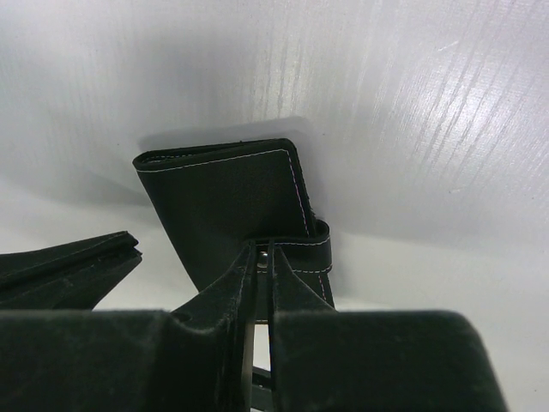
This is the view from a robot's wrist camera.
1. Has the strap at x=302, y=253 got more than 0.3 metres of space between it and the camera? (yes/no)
no
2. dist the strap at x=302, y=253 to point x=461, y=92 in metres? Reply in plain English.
That's roughly 0.086 metres.
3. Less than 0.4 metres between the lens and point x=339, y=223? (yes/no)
yes
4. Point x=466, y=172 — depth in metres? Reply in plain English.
Approximately 0.127 metres.
